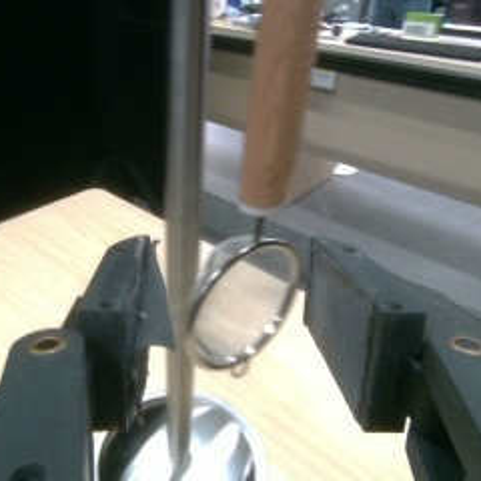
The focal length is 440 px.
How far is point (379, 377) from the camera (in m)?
0.074
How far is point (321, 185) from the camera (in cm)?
208.7
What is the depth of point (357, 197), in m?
2.017
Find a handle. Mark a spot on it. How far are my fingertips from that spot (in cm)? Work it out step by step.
Where the fingertips would meet: at (224, 265), depth ≈ 11.2 cm
Handle: at (285, 45), depth ≈ 13.3 cm
Forward = object depth - fingertip depth = 13.3 - 11.2 = 2.1 cm
Right of the fingertips ≈ 2.1 cm
Down from the fingertips ≈ -6.6 cm
Distance = √(forward² + right² + down²) = √(2.1² + 2.1² + (-6.6)²) = 7.2 cm
